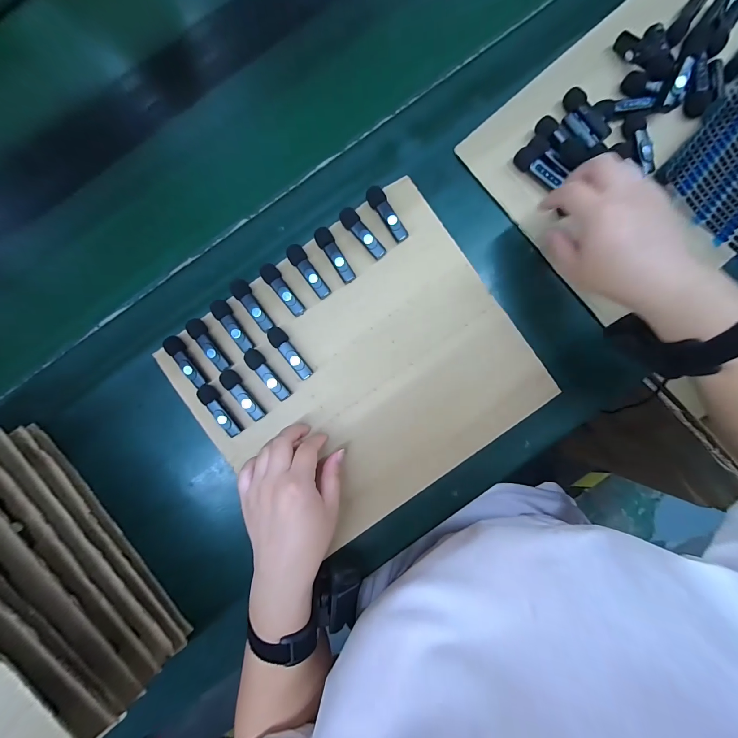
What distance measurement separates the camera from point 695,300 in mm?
237

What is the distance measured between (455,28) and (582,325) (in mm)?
371

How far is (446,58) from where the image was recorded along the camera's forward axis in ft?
1.199

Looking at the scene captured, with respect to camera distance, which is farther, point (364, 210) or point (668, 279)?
point (364, 210)

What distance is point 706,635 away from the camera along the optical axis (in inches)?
6.33

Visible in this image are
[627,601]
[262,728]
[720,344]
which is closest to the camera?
[627,601]

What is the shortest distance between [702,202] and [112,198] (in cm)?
65.8

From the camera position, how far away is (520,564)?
23.9 centimetres

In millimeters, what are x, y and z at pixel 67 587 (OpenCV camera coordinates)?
(-277, 200, 289)

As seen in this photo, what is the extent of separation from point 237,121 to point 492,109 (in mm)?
282

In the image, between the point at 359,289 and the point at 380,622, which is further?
the point at 359,289

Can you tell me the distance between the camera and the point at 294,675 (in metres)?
0.295

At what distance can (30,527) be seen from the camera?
0.296m

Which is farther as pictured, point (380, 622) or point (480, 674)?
point (380, 622)

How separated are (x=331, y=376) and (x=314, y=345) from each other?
39 mm

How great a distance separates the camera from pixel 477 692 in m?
0.193

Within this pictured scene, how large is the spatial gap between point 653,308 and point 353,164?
0.328 metres

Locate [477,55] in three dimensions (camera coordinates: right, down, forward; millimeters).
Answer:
(125, -359, 361)

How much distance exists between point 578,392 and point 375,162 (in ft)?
1.144

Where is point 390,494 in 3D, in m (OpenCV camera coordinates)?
(0.024, 0.140, 0.350)

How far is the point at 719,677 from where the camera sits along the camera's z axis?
0.147 metres

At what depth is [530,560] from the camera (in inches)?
9.36

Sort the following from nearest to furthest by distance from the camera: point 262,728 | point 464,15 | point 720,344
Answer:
point 720,344, point 262,728, point 464,15
